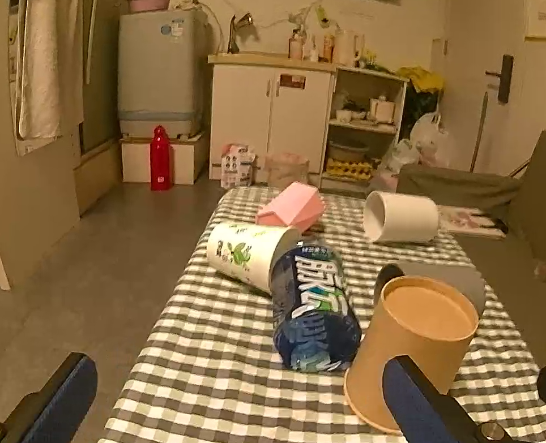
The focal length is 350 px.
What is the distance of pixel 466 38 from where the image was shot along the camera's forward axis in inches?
67.66

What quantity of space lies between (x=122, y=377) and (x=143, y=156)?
4.930 ft

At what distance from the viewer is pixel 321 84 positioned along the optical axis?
1.95 m

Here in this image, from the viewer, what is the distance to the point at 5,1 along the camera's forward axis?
73.0cm

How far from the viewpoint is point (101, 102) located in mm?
1709

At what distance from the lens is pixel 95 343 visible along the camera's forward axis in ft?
2.80

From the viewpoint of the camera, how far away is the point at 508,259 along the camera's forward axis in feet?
3.06

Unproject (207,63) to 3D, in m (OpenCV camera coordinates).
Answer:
(-0.394, -1.023, 2.050)

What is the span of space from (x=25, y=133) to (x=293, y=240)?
1.19 m

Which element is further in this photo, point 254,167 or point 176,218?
point 254,167

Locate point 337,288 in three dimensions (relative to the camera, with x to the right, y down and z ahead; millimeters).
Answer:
(49, 50, 258)

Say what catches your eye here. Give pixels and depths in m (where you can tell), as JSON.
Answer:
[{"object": "checked table", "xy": [252, 437], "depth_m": 0.196}, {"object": "white printed cup", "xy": [246, 256], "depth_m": 0.327}, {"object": "tan paper cup", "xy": [413, 352]}, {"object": "blue bottle", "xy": [314, 307], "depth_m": 0.235}]

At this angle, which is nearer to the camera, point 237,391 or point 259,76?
point 237,391

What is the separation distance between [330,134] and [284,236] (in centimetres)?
201.3

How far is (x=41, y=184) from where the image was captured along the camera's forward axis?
1.18 metres

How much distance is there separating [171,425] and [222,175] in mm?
1914

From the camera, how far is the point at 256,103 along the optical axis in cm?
200.3
